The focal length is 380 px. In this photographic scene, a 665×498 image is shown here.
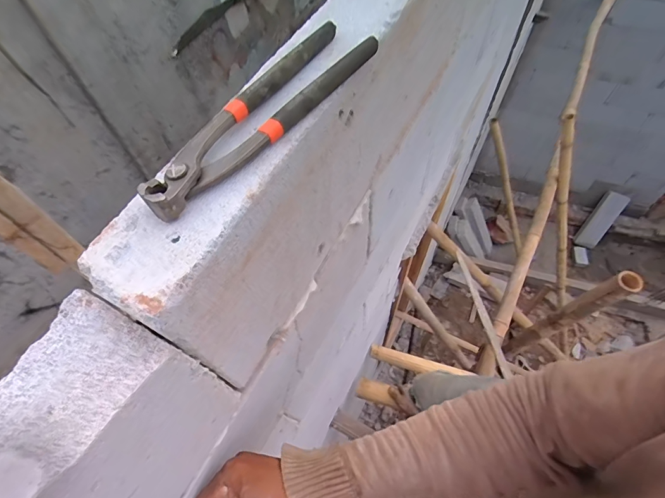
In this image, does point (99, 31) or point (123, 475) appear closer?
point (123, 475)

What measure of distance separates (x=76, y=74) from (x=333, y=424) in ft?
5.98

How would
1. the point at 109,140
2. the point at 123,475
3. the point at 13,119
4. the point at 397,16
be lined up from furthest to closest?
1. the point at 109,140
2. the point at 13,119
3. the point at 397,16
4. the point at 123,475

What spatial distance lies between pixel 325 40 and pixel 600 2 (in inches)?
104.70

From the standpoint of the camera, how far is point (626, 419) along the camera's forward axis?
0.919ft

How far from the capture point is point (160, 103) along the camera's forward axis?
2.21 m

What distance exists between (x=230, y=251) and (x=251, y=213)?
0.03 meters

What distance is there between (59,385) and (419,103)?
0.53 meters

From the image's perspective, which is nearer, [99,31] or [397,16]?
[397,16]

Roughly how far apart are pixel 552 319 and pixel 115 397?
1.13 metres

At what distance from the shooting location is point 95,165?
202.7 centimetres

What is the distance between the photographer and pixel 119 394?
8.54 inches

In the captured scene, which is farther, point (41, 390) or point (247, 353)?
point (247, 353)

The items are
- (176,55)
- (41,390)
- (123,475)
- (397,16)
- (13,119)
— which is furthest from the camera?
(176,55)

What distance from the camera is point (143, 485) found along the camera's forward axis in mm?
277

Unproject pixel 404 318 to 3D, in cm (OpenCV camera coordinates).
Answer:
(47.7, 46.2, 254.8)

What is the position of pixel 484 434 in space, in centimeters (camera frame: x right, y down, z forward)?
(14.2, 17.3, 35.9)

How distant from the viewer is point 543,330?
1131 mm

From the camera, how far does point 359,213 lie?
19.42 inches

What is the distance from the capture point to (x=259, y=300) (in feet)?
1.06

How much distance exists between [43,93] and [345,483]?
1.99m

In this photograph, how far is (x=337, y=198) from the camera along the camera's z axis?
15.86 inches

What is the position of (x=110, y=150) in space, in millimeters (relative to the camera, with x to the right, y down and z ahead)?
(-1187, -526, 2053)
